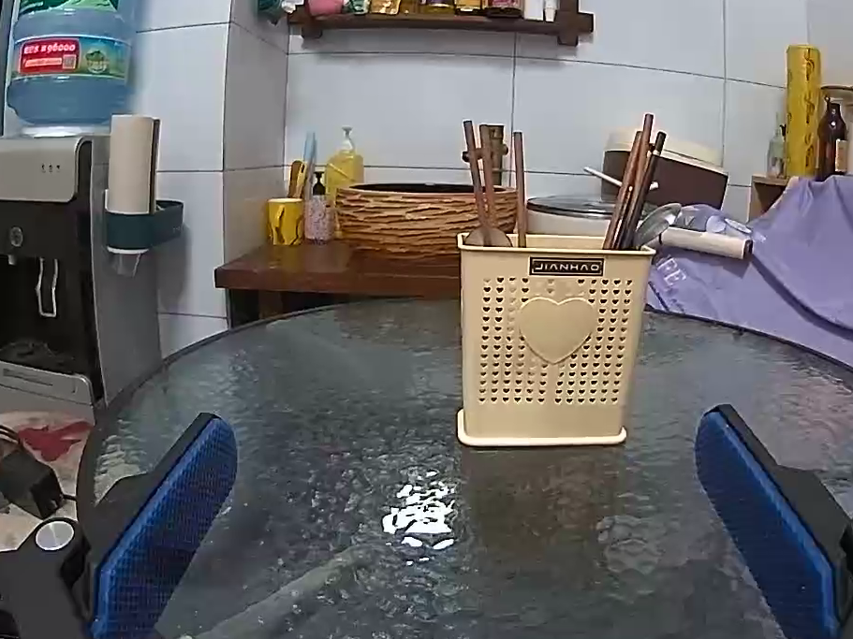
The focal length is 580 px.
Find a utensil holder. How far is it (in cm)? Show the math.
Position in the image: (553, 313)
Endpoints: (462, 340), (639, 341)
Apparent size = √((639 − 462)² + (341 − 340)²) = 177 px
Real size ≈ 13.3 cm
Distance = focal length × real size ÷ apparent size = 580 × 13.3 ÷ 177 = 43.6 cm
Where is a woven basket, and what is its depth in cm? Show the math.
Position in the image: (408, 221)
Endpoints: (406, 183), (406, 255)
Apparent size = 255 − 183 = 72 px
Real size ≈ 13.5 cm
Distance = focal length × real size ÷ apparent size = 580 × 13.5 ÷ 72 = 108.8 cm
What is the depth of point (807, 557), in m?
0.064
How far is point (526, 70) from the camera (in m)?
1.445
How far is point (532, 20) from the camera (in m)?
1.342
